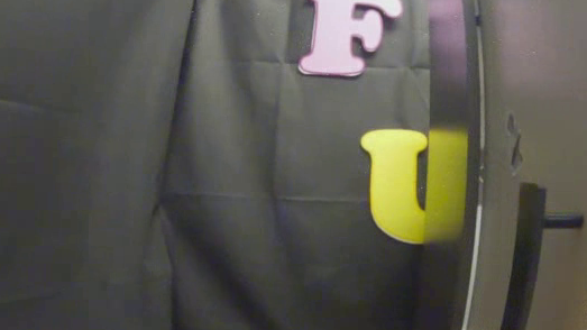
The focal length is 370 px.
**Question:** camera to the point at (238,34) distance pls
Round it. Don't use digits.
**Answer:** ninety-six centimetres

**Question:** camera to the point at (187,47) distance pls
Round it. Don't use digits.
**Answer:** ninety-four centimetres

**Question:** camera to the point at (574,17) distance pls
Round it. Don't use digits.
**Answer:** fifteen centimetres

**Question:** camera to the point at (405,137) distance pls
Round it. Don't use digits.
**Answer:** eighty-seven centimetres

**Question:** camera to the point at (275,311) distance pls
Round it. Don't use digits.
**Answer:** eighty-four centimetres

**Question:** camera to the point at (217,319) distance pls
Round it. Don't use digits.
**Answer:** eighty-two centimetres

